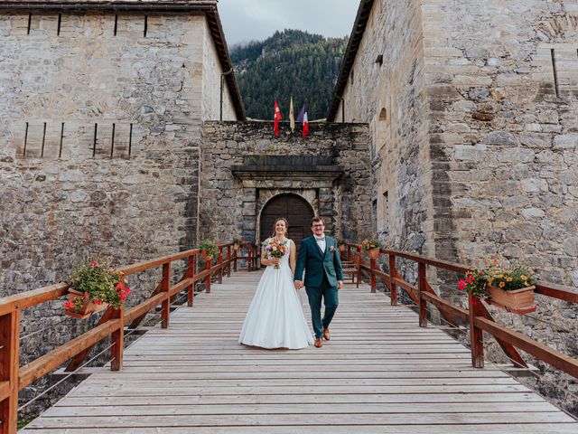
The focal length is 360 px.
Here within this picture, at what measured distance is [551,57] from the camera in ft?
20.7

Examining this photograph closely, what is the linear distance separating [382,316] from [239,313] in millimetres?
2060

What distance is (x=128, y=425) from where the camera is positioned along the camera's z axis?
2266 mm

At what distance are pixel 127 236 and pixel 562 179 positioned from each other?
8997mm

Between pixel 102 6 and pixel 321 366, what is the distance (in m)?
10.3

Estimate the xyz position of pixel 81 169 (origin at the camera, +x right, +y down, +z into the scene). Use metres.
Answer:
(-5.19, -1.19, 9.12)

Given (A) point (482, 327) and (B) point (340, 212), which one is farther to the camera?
(B) point (340, 212)

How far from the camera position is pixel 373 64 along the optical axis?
9.91 meters

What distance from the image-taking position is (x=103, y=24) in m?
9.48

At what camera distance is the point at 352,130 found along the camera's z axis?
10.5 m

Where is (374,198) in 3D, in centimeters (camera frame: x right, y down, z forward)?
(233, -51, 995)

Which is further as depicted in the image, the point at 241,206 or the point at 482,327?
the point at 241,206

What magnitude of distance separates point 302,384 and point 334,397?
0.31m

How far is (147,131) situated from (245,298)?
5442mm

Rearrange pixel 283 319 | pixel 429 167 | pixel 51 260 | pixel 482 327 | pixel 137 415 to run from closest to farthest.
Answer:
pixel 137 415 → pixel 482 327 → pixel 283 319 → pixel 429 167 → pixel 51 260

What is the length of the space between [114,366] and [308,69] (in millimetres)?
49906

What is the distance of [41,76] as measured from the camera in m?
9.31

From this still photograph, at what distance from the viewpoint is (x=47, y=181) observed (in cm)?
904

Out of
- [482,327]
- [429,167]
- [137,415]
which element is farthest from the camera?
[429,167]

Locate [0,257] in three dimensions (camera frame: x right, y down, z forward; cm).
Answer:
(-692, 96, 874)

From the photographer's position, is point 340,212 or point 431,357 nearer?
point 431,357

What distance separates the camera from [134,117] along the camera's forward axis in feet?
30.5

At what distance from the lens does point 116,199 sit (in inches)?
356
